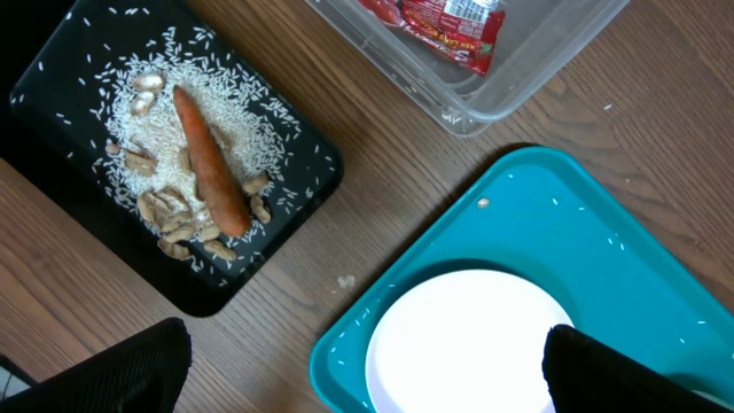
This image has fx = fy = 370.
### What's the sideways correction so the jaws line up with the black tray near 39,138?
28cm left

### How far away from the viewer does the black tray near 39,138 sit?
32cm

